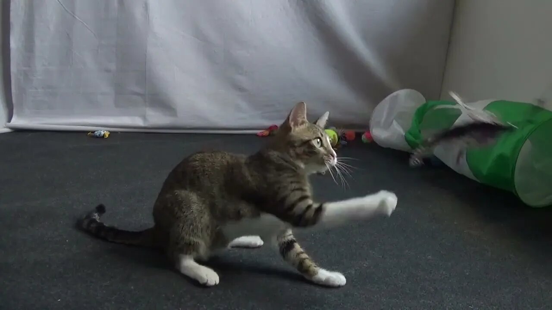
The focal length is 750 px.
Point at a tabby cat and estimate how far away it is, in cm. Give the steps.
Location: (248, 203)
Edges: (85, 230), (392, 192)
Size in pixels = √((392 − 85)² + (230 − 192)²) = 309 px
True size ≈ 49.0 cm
Distance from the camera = focal length × true size ÷ size in pixels = 750 × 49.0 ÷ 309 = 118.9 cm
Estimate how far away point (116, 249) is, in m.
1.277
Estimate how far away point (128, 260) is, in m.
1.238
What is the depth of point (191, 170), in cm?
121.8
